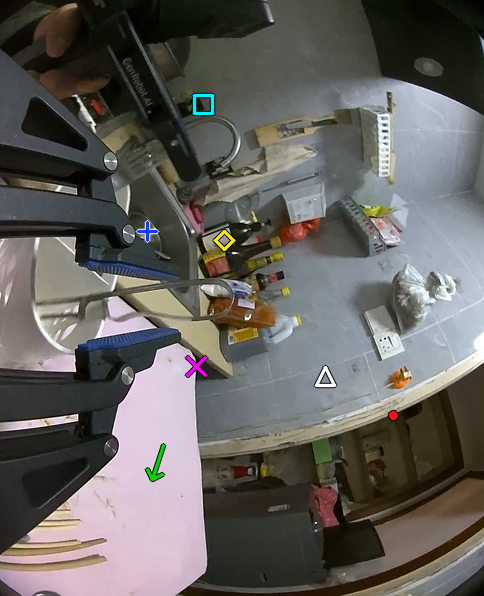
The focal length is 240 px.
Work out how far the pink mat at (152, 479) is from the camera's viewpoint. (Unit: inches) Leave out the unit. 9.5
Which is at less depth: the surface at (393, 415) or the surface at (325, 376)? surface at (325, 376)
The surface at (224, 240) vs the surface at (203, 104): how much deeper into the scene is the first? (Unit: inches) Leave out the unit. 10.1
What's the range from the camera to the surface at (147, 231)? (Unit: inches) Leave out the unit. 27.7
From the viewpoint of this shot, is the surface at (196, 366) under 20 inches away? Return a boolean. false
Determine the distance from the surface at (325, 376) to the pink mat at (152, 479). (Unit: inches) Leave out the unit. 22.1
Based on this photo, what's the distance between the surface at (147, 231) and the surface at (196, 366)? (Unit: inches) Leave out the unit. 18.9
